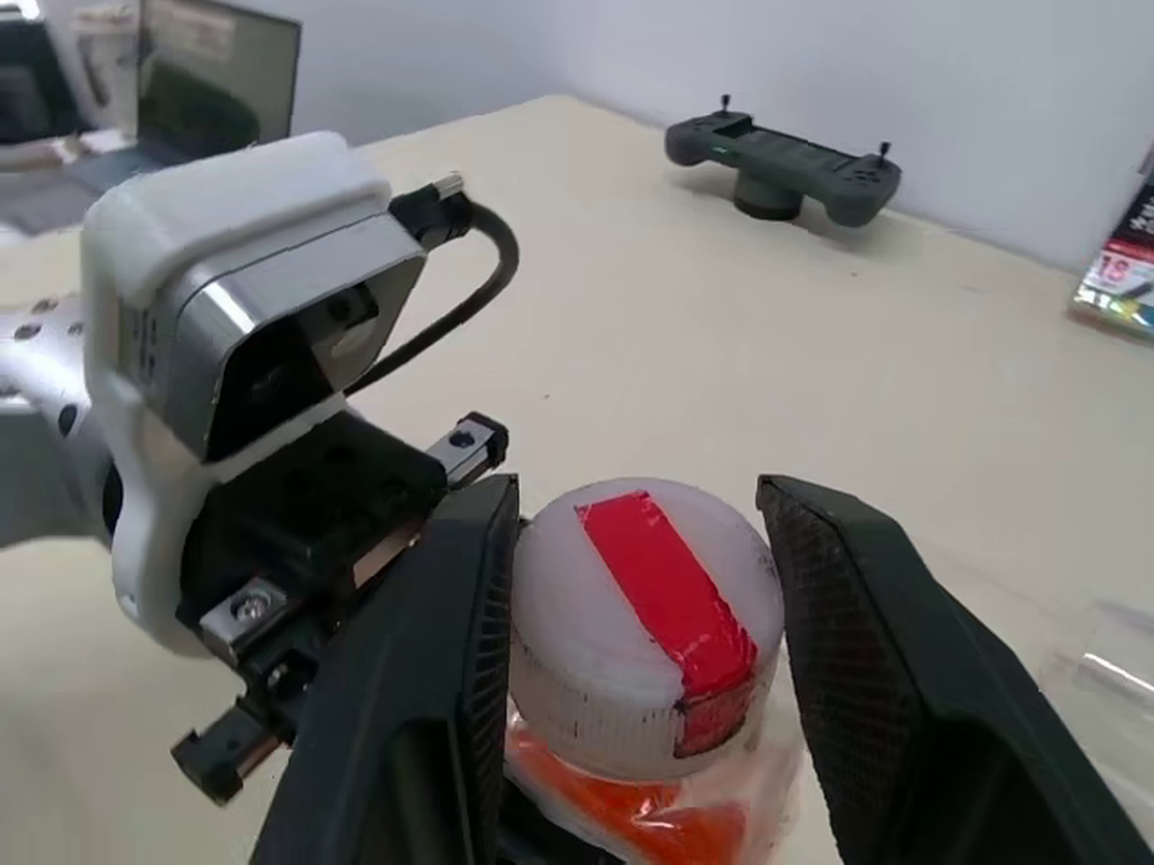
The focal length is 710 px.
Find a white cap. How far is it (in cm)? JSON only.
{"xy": [646, 590], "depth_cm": 8.9}
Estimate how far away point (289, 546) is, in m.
0.133
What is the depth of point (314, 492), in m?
0.142
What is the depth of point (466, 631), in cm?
6.8
